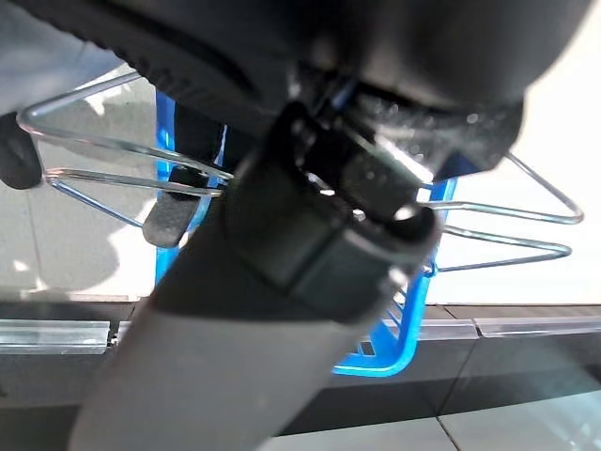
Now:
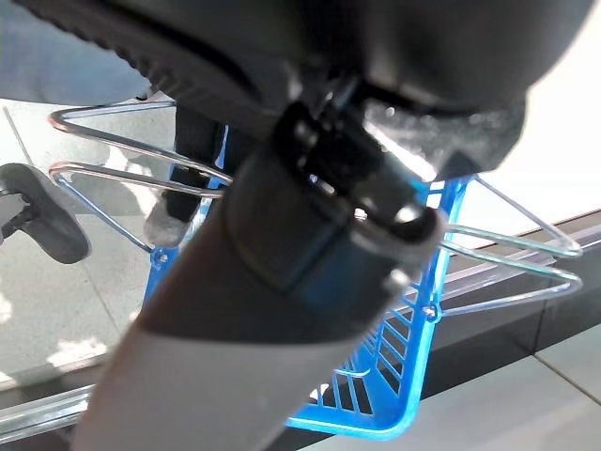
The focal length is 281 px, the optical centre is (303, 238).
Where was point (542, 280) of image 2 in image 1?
[462, 350]
